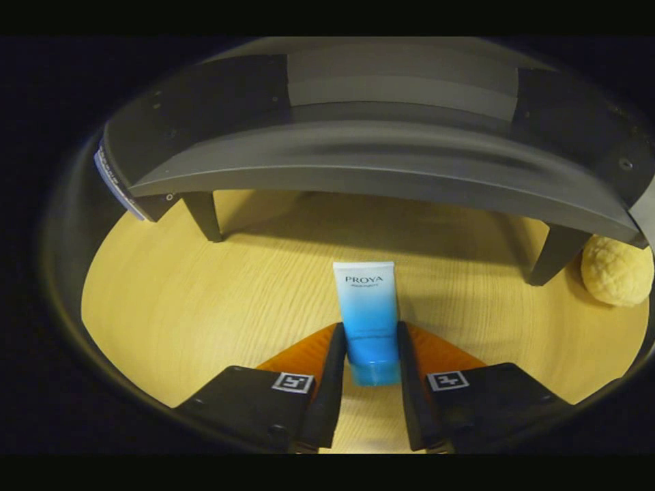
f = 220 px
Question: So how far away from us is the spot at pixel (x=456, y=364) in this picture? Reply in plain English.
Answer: The range from the camera to the spot at pixel (x=456, y=364) is 7.6 centimeters.

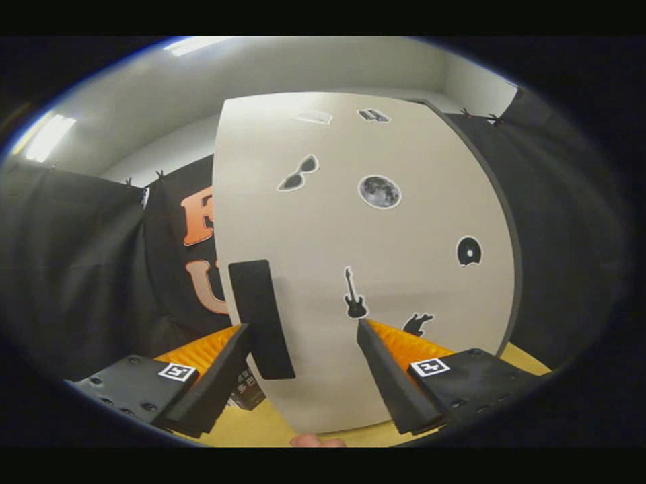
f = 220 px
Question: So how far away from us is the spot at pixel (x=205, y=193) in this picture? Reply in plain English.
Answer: The range from the camera to the spot at pixel (x=205, y=193) is 89.4 centimeters.

